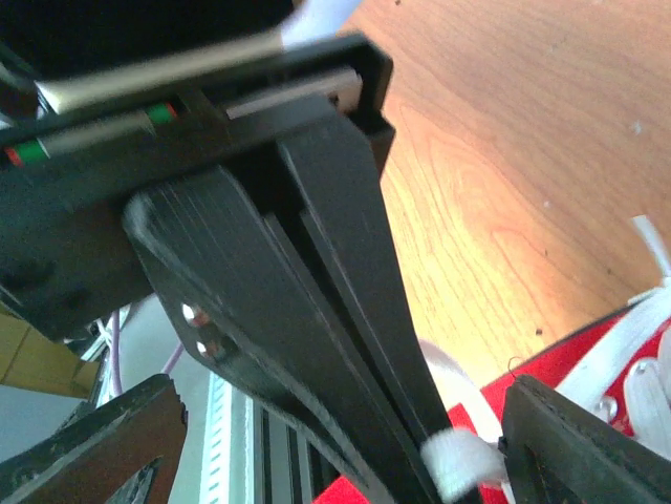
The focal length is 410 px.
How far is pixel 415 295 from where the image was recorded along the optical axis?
246 millimetres

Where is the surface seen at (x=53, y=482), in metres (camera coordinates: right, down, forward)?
(-0.037, 0.030, 0.053)

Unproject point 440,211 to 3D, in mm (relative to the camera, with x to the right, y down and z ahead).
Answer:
(66, -25, 261)

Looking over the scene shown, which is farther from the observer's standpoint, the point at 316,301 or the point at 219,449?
the point at 219,449

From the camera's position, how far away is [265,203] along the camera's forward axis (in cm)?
8.1

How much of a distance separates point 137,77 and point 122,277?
41mm

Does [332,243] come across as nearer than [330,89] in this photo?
Yes

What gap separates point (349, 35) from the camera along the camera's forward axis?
105mm

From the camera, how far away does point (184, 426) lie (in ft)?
0.309

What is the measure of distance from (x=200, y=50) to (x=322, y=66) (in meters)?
0.029

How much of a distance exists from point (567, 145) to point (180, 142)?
0.673ft

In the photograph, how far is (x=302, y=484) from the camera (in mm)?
249

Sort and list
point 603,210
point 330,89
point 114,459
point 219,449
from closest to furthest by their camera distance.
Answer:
point 114,459
point 330,89
point 603,210
point 219,449

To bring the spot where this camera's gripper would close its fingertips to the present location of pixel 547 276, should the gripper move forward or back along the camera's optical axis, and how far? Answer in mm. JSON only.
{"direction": "forward", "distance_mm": 94}

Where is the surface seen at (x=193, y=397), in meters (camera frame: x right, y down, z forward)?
(-0.142, 0.145, 0.407)

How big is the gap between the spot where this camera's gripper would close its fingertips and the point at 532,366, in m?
0.094

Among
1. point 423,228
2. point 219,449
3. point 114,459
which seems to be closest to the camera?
point 114,459

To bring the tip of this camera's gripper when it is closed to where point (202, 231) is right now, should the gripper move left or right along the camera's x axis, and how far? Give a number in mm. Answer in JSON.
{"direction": "left", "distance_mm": 23}

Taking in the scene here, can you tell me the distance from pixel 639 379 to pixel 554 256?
0.287 ft

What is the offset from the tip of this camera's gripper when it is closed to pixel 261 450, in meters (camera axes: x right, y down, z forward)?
(-0.054, 0.108, 0.195)

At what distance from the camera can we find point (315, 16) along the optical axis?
23.02 inches

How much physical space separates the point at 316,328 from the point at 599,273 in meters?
0.154

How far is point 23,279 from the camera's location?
0.222 ft

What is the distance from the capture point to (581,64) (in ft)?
0.746

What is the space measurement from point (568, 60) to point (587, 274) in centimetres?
13.6

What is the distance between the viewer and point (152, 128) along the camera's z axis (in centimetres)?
7.5

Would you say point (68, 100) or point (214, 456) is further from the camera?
point (214, 456)
